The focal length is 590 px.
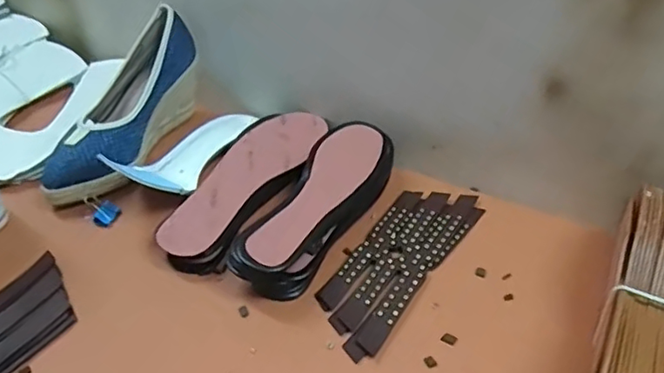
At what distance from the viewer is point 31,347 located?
1.504 feet

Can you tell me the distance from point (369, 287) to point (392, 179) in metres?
0.14

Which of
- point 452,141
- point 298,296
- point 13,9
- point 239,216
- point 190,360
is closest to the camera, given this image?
point 190,360

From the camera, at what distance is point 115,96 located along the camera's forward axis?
647mm

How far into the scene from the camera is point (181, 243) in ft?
1.73

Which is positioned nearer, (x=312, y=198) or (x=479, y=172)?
(x=312, y=198)

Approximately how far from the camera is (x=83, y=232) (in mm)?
562

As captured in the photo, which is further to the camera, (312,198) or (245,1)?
(245,1)

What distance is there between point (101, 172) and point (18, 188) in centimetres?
9.7

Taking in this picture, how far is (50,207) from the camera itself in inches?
22.93

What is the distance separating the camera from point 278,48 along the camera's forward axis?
0.67 m

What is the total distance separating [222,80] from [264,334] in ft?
1.09

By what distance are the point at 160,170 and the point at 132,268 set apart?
5.45 inches

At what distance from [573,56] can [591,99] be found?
4.5 centimetres

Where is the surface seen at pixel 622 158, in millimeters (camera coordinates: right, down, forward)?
(274, -26, 550)

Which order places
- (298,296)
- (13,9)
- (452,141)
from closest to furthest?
(298,296) < (452,141) < (13,9)

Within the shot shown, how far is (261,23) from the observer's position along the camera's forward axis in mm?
663

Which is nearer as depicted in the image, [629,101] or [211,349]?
[211,349]

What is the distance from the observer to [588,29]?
0.49m

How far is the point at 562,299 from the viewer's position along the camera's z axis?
20.00 inches

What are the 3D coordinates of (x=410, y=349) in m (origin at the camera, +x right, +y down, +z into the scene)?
(0.063, 0.131, 0.466)

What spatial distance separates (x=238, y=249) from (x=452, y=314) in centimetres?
18.9

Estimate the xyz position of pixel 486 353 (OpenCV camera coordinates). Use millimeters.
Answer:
(125, 134, 466)
